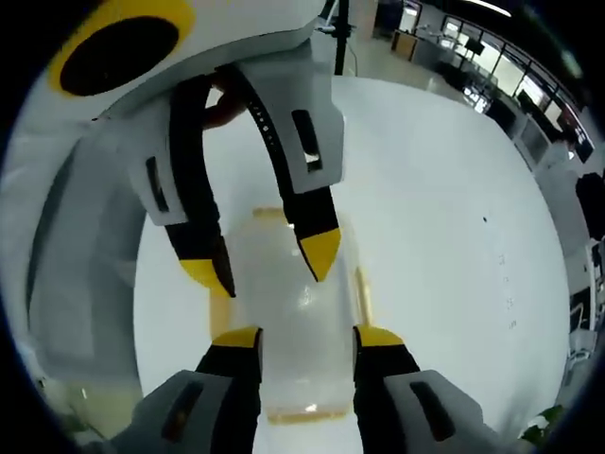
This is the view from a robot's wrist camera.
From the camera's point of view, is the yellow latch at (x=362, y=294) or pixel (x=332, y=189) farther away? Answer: Pixel (x=332, y=189).
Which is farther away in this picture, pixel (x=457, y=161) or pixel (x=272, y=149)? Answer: Pixel (x=457, y=161).
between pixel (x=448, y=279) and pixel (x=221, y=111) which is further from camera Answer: Pixel (x=448, y=279).
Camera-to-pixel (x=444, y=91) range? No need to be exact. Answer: 2123 millimetres.
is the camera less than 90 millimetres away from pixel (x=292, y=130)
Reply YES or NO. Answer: YES.
